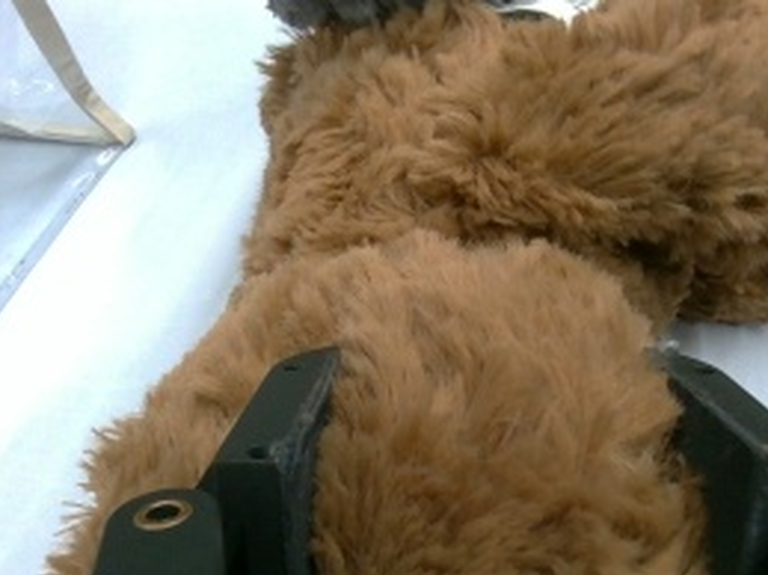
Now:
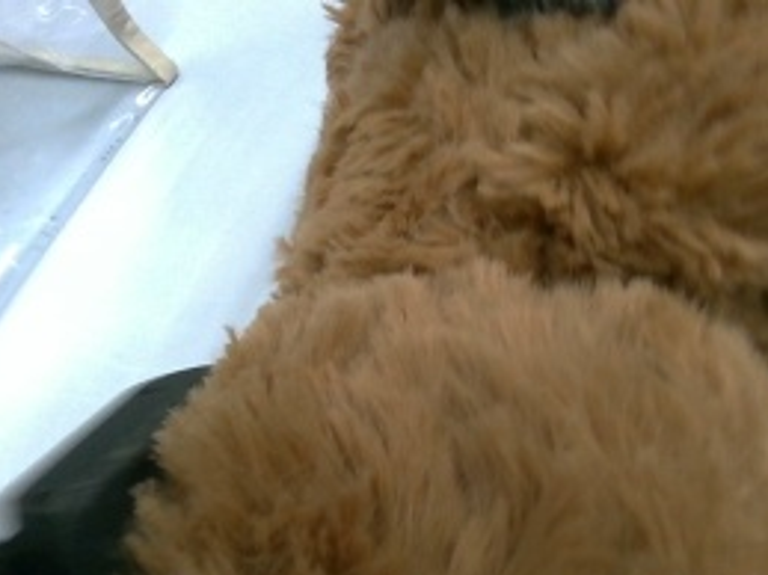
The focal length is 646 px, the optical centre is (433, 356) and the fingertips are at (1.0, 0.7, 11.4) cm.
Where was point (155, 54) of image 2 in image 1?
[115, 120]
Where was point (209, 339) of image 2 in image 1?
[173, 352]
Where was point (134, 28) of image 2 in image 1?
[96, 97]
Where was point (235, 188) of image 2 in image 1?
[190, 230]
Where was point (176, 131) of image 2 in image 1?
[135, 186]
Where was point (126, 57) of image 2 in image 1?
[88, 123]
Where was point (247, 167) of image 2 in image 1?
[200, 213]
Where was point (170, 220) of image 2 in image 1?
[138, 255]
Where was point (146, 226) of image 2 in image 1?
[109, 267]
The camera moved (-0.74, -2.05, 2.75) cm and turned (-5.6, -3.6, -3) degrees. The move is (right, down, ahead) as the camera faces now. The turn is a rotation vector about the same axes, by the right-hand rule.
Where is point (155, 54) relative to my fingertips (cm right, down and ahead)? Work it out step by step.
In image 1: (115, 120)
Lens distortion: small
Without the rotation = (115, 120) rotated by (5.6, 3.6, 3) degrees = (166, 38)
Parallax in y = 38 - 54 = -16 px
Pixels from centre = 38 - 356 = -318 px
Depth = (focal length * move down - pixels from centre * move ahead) / parallax = (646 * (-2.05) - (-318) * 2.75) / (-16) = (-1324.3 - (-874.5)) / (-16) = -449.8 / (-16) = 28.1 cm
Right of the camera ≈ -12.2 cm
Down from the camera ≈ -13.3 cm
Offset = (right, down, depth) - fingertips = (-12.2, -13.3, 28.1) - (1.0, 0.7, 11.4) = (-13.2, -14.0, 16.7) cm
Is that point where the fingertips would close? no
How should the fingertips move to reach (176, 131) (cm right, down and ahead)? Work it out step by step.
In image 1: (135, 186)
Lens distortion: small
Without the rotation = (135, 186) rotated by (5.6, 3.6, 3) degrees = (185, 107)
Parallax in y = 107 - 131 = -24 px
Pixels from centre = 107 - 356 = -249 px
Depth = (focal length * move down - pixels from centre * move ahead) / parallax = (646 * (-2.05) - (-249) * 2.75) / (-24) = (-1324.3 - (-684.75)) / (-24) = -639.55 / (-24) = 26.6 cm
Right of the camera = (x - centre x) * depth / focal length = (176 - 433) * 26.6 / 646 = -10.6 cm
Down from the camera = (y - centre y) * depth / focal length = (131 - 356) * 26.6 / 646 = -9.3 cm
Offset = (right, down, depth) - fingertips = (-10.6, -9.3, 26.6) - (1.0, 0.7, 11.4) = (-11.6, -10.0, 15.2) cm
Is that point where the fingertips would close? no
